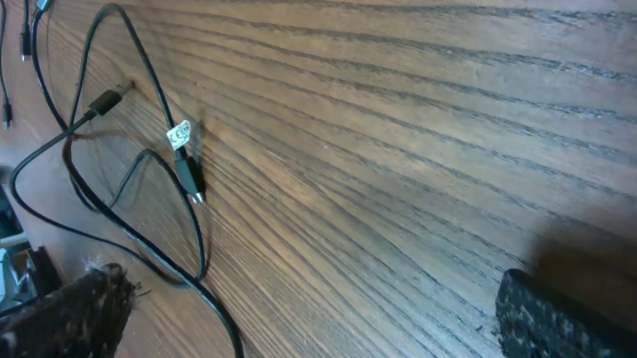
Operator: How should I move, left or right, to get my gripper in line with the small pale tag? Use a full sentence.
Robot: Compared with the jaws, the small pale tag is off to the left.
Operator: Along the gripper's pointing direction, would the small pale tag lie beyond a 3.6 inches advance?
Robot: Yes
